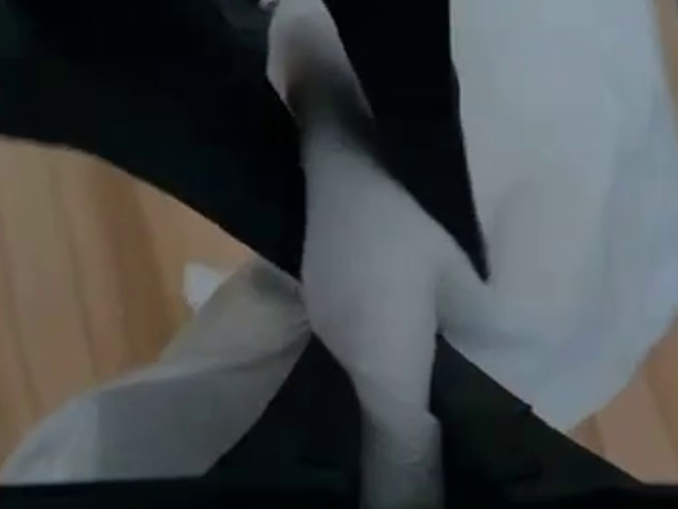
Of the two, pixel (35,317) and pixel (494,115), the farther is pixel (35,317).
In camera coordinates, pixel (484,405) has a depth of 7.6 cm.
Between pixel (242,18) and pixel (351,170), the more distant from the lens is pixel (242,18).
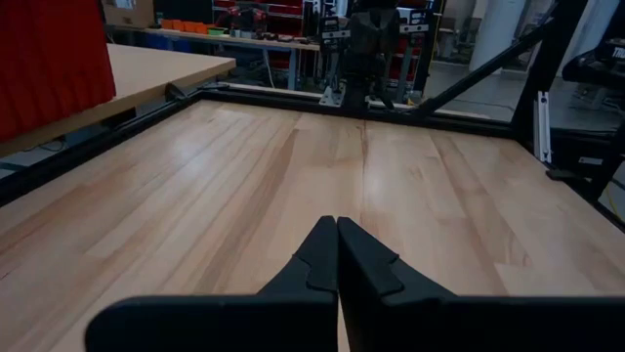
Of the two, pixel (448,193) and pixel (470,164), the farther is pixel (470,164).
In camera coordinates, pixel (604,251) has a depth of 36.7 cm.
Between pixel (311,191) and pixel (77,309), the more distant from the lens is pixel (311,191).
